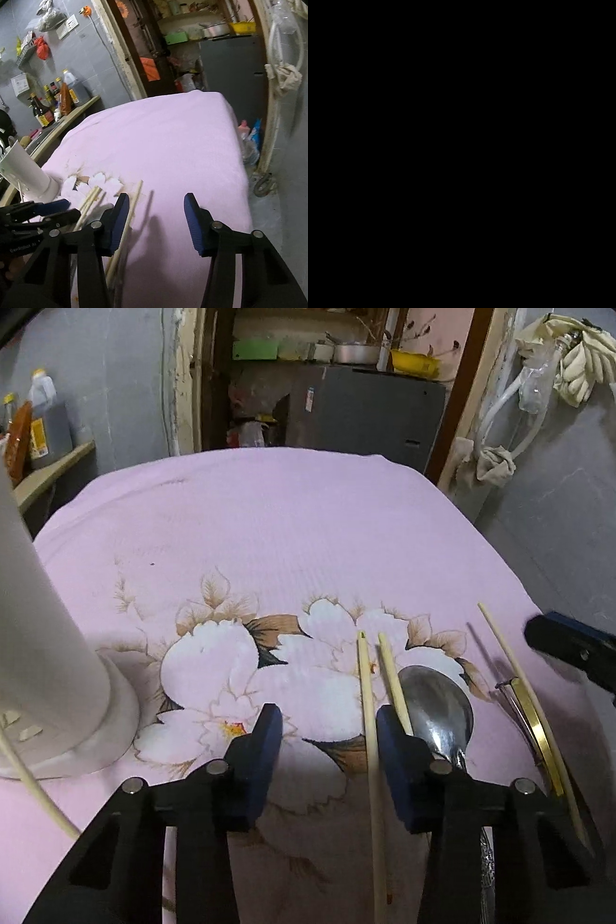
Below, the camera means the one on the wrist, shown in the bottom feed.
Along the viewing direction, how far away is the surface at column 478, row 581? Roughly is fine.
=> The depth is 8 in.
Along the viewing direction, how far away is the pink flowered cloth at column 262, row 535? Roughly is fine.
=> The depth is 8 in.
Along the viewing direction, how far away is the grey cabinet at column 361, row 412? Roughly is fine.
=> The depth is 33 in.
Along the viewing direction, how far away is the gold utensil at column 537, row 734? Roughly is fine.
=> The depth is 4 in.
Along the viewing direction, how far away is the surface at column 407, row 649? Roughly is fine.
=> The depth is 6 in.
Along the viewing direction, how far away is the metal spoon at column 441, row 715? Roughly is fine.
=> The depth is 5 in.
